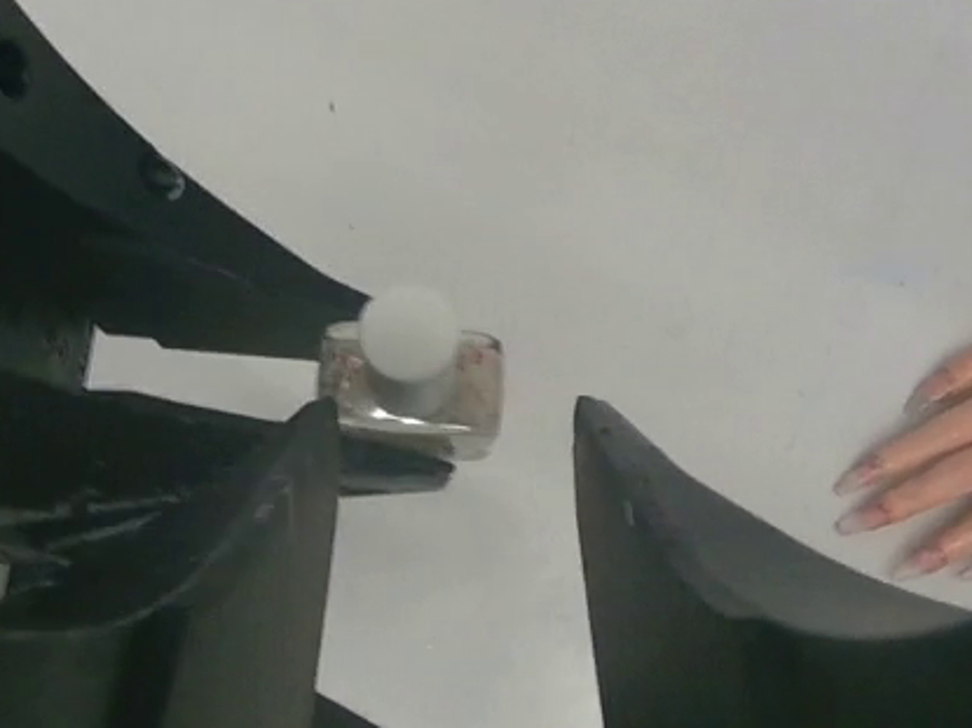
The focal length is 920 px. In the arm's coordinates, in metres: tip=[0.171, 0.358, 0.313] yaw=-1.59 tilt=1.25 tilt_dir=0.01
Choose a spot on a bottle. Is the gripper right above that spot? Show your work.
Bottle: pixel (413, 389)
Going straight down, the gripper lands at: (455, 421)
Offset right in the picture ≈ -0.006 m
Offset up in the picture ≈ 0.004 m
Picture right, in the arm's axes = (cos(yaw), sin(yaw)) = (cos(-1.59), sin(-1.59)) = (-0.019, -1.000)
Picture up, in the arm's axes = (-sin(yaw), cos(yaw)) = (1.000, -0.019)
Move = offset right × picture right + offset up × picture up = -0.006 × (-0.019, -1.000) + 0.004 × (1.000, -0.019) = (0.004, 0.006) m
Target = tip + move = (0.171, 0.358) + (0.004, 0.006) = (0.175, 0.364) m
Length of the move = √(0.004² + 0.006²) = 0.007 m
Lined up (within 0.02 m)? 0.007 < 0.02, so yes
